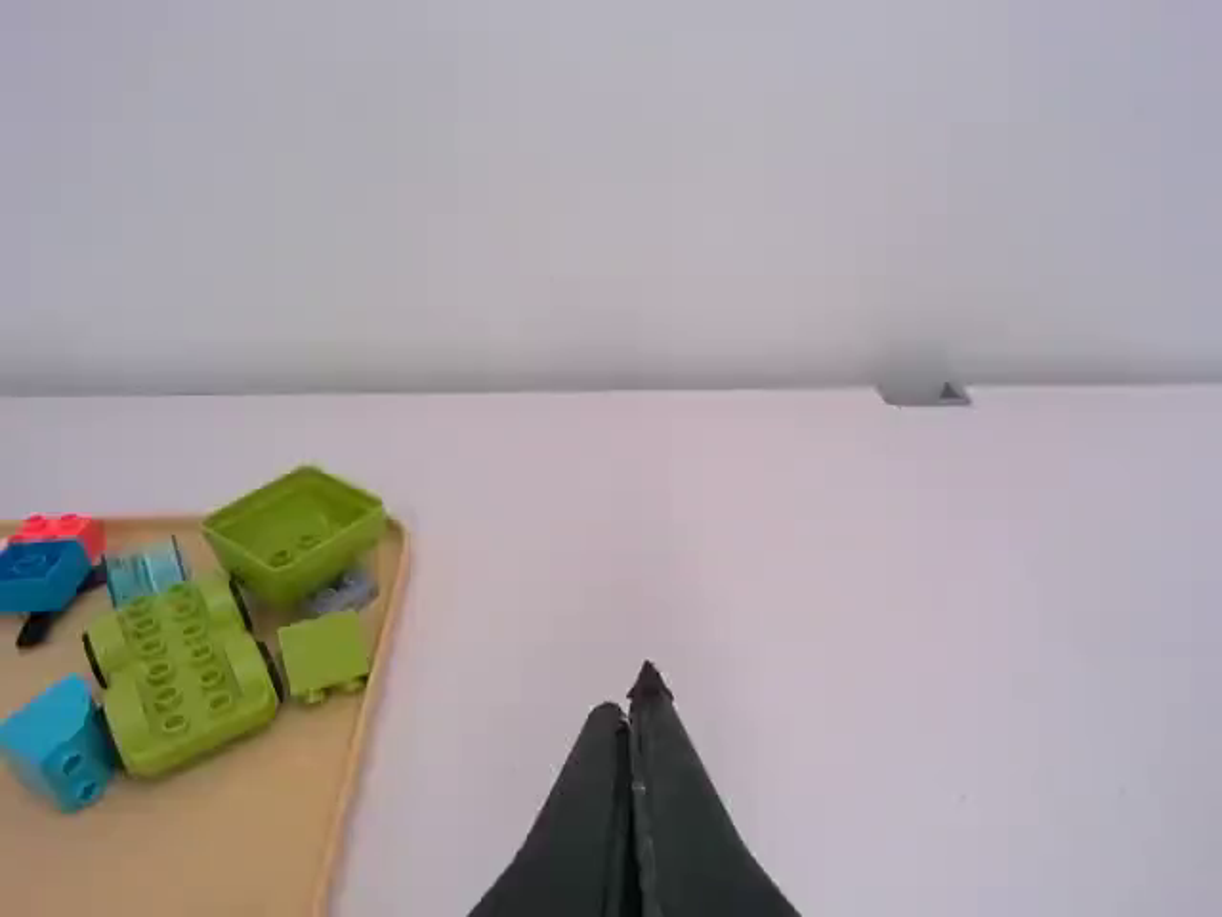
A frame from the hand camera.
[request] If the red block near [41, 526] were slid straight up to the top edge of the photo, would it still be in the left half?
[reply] yes
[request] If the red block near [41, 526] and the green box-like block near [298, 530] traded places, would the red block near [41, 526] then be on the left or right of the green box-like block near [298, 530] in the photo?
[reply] right
